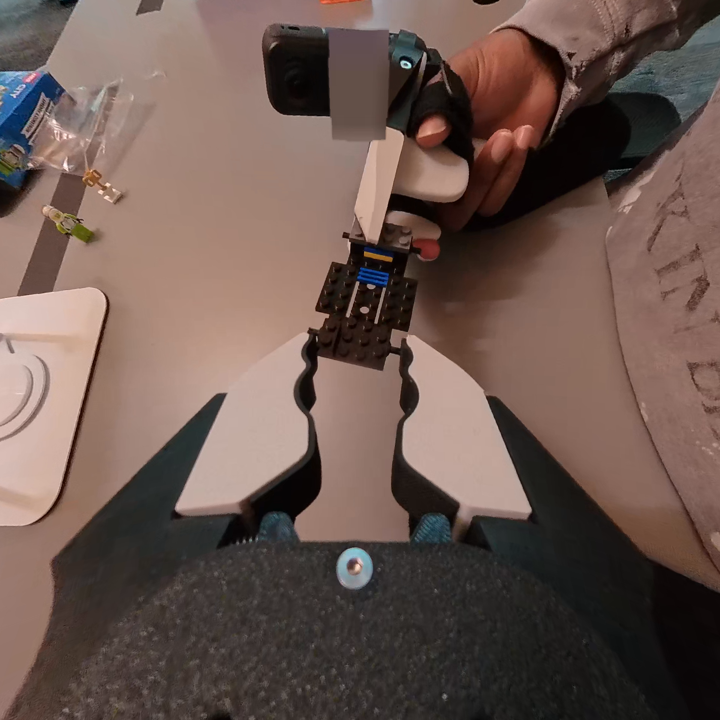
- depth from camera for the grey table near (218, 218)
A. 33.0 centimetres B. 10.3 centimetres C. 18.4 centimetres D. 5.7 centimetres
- A.
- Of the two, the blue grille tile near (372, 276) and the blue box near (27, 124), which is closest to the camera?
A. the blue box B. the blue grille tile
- B.
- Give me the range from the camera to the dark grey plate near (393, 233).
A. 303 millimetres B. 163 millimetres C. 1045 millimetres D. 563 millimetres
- B.
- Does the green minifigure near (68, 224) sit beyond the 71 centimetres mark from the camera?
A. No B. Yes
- A.
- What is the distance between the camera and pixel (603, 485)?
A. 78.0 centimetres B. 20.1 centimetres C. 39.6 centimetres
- B.
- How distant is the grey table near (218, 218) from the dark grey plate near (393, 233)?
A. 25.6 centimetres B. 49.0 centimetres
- A.
